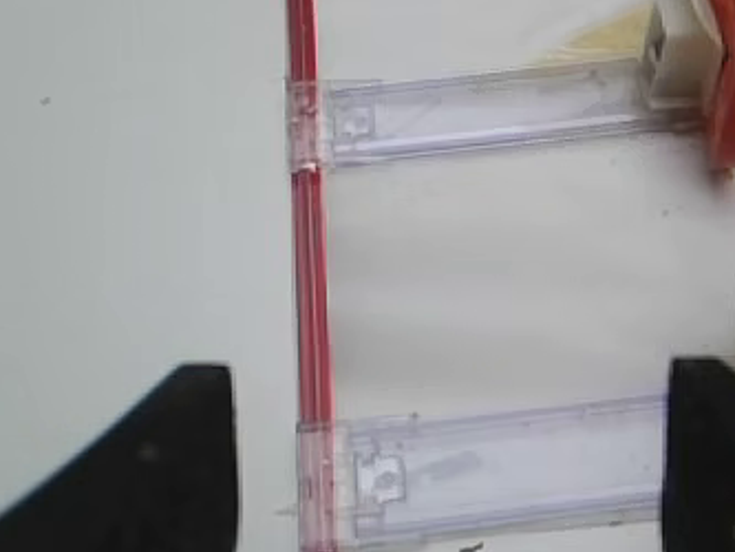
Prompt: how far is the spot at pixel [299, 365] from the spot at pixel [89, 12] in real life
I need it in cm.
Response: Close to 15.8 centimeters.

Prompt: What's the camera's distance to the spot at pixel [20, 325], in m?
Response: Approximately 0.340 meters.

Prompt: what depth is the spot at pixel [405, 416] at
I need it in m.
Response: Approximately 0.319 meters.

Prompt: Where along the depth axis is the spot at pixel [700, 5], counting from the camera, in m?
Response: 0.311 meters, roughly.

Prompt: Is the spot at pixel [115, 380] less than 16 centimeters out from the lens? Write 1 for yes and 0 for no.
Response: 0

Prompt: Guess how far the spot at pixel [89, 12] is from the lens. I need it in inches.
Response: Close to 15.4 inches.

